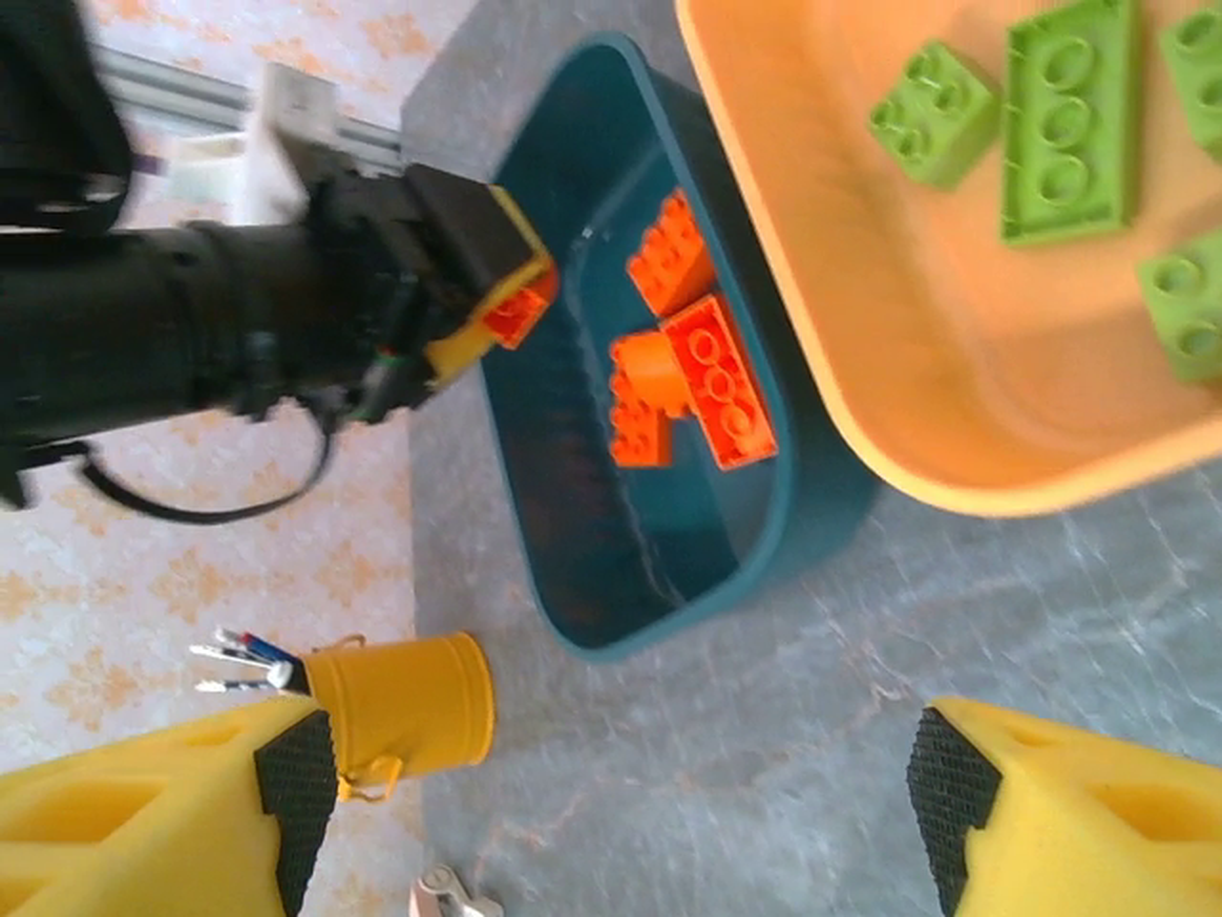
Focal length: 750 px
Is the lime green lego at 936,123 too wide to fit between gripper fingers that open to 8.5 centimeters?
No
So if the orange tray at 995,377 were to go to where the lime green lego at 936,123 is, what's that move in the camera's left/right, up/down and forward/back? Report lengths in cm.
left: 1.9, up: 7.8 and back: 0.2
